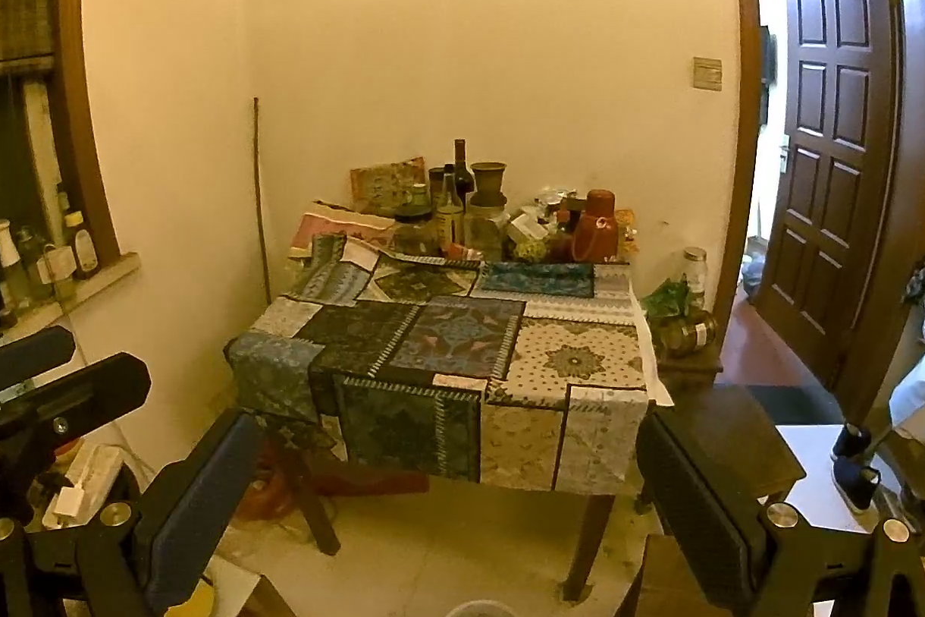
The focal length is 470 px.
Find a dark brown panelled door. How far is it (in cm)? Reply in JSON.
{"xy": [829, 119], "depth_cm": 135.8}
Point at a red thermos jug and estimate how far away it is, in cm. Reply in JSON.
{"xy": [595, 225], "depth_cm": 93.8}
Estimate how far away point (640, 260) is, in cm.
126.2
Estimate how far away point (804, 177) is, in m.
1.604
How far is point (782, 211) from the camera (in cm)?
181.1
